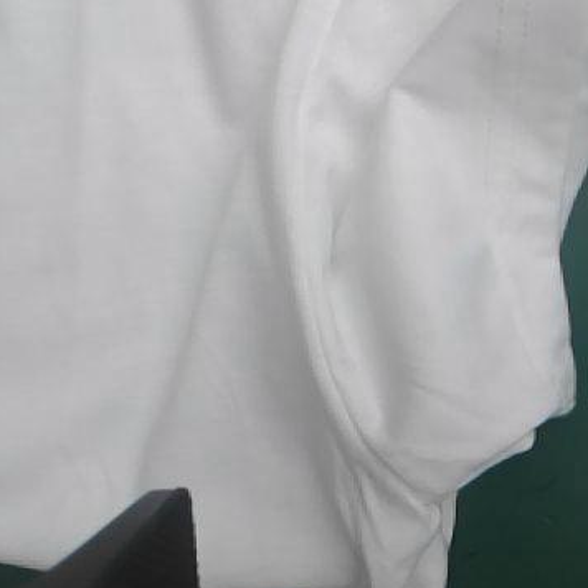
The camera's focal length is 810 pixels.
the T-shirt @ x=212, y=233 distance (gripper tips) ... 14.6 centimeters.
